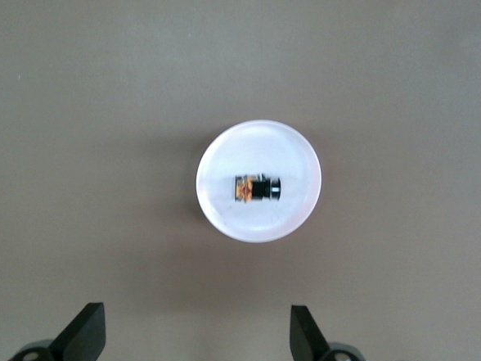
how far is the white plate located at (269,147) off the gripper centerline, left or right?
right 0.086 meters
What's the camera's distance to the white plate located at (269,147)?
0.470 meters
